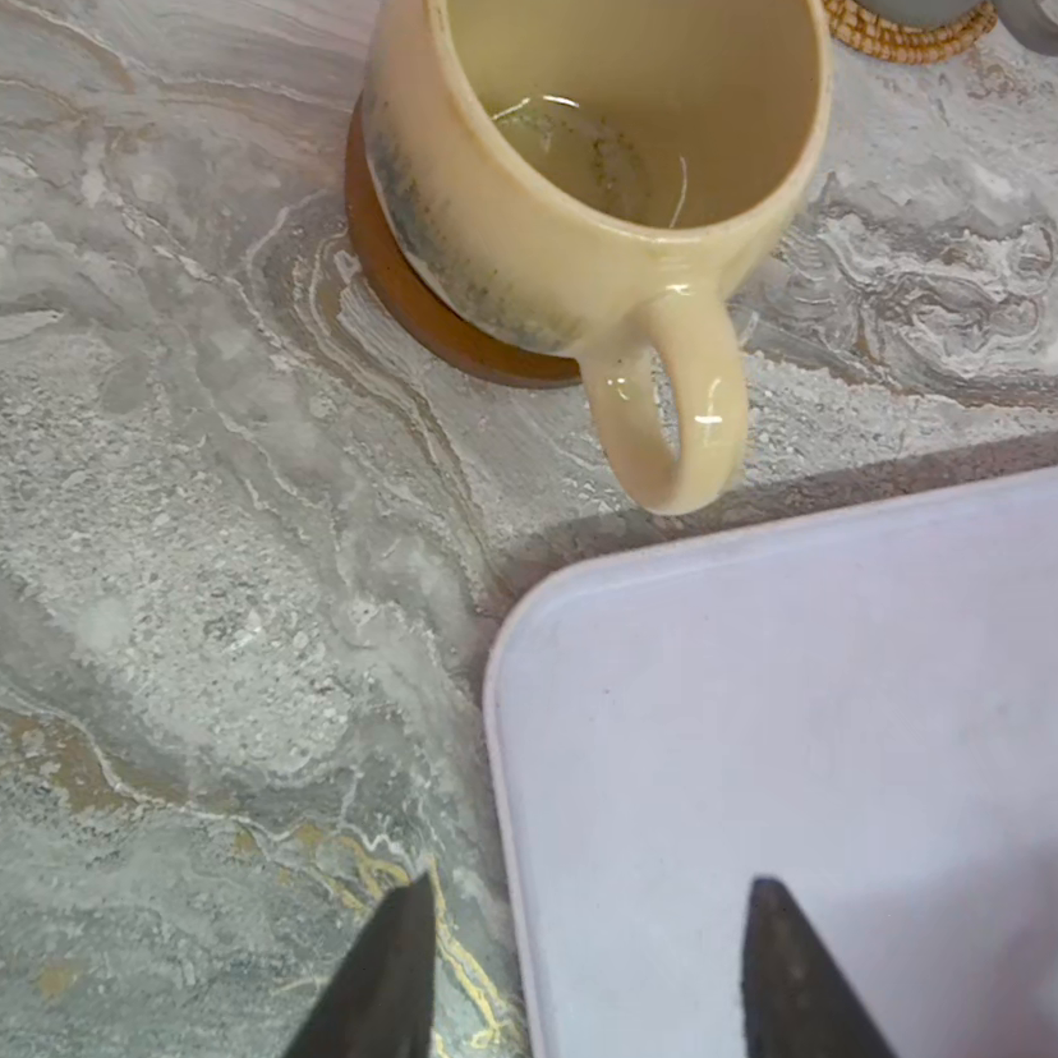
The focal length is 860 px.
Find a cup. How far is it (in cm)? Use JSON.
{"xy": [594, 88], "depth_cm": 24.2}
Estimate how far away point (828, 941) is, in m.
0.25
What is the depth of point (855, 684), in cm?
26.5
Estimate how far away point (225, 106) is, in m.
0.24
